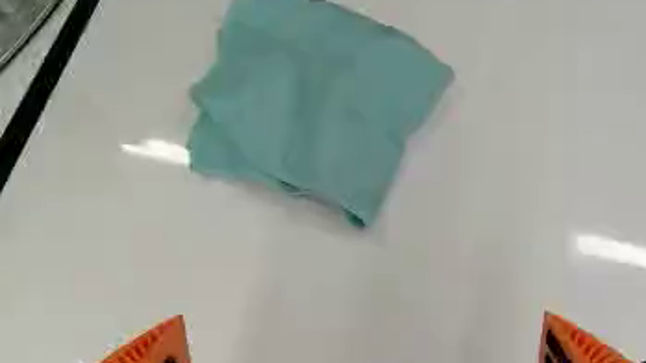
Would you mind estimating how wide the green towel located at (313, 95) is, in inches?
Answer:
7.4 inches
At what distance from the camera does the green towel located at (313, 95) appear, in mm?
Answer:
385 millimeters
